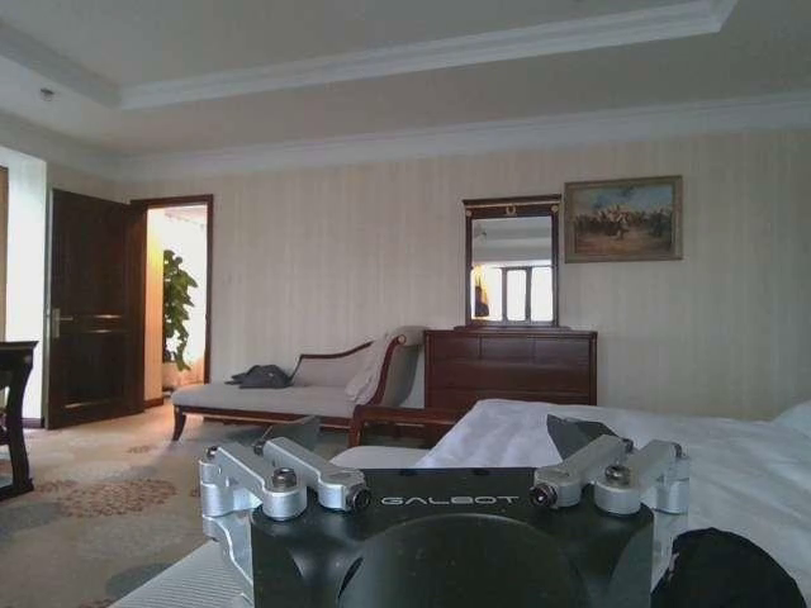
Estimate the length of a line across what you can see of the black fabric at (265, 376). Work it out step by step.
True span ≈ 48.9 cm
Edge pixels: (232, 376), (289, 376)
Span in the image = 289 - 232 = 57 px
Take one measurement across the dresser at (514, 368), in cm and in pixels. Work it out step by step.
True span ≈ 114.3 cm
Edge pixels: (425, 368), (596, 368)
Span in the image = 596 - 425 = 171 px
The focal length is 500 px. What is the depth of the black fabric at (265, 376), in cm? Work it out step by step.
Distance from the camera = focal length · true span / span in the image = 500 · 48.9 / 57 = 428.9 cm
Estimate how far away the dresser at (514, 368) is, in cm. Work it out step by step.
Distance from the camera = focal length · true span / span in the image = 500 · 114.3 / 171 = 334.2 cm
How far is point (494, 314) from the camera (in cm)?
385.2
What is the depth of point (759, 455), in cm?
119.0
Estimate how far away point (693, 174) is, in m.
3.53
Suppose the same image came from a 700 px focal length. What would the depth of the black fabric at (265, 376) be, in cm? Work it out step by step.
Distance from the camera = focal length · true span / span in the image = 700 · 48.9 / 57 = 600.5 cm
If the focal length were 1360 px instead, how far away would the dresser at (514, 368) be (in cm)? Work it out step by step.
Distance from the camera = focal length · true span / span in the image = 1360 · 114.3 / 171 = 909.1 cm
